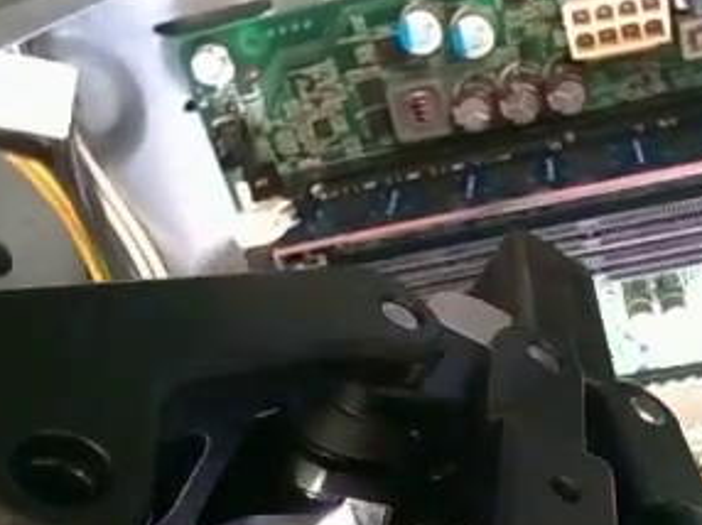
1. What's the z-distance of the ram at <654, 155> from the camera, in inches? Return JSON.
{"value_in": 6.5}
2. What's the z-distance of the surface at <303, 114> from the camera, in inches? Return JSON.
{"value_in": 7.9}
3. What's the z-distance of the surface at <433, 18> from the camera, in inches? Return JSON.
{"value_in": 7.1}
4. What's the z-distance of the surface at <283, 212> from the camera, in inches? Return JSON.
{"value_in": 7.7}
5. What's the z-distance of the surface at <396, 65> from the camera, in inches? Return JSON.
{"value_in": 7.6}
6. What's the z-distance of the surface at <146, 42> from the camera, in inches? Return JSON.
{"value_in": 8.3}
